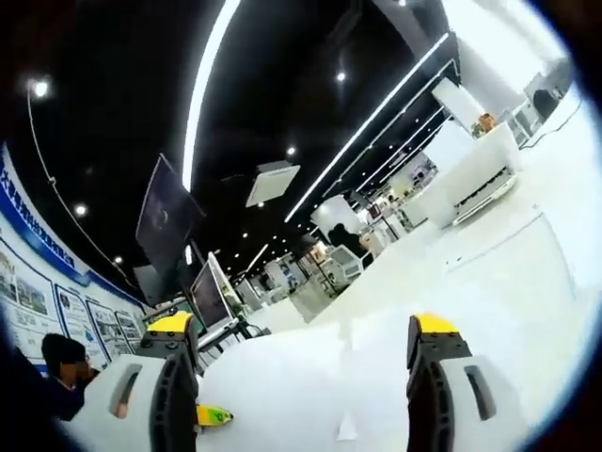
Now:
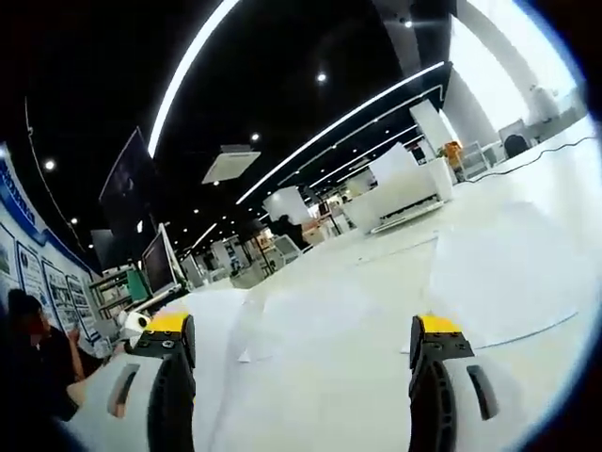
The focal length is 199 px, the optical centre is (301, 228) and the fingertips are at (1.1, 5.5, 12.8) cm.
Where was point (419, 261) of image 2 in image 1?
[540, 248]
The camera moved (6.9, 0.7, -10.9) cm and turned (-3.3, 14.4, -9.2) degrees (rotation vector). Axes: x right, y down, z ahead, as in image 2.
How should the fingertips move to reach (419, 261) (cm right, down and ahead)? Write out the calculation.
Same point in image 1: (540, 248)
Lens distortion: too large to triangulate
Depth ≈ 28.5 cm
Right of the camera ≈ 19.6 cm
Down from the camera ≈ 5.4 cm
Offset = (right, down, depth) − fingertips = (19.6, 5.4, 28.5) − (1.1, 5.5, 12.8) = (18.5, -0.1, 15.7) cm
Between the fingers? no
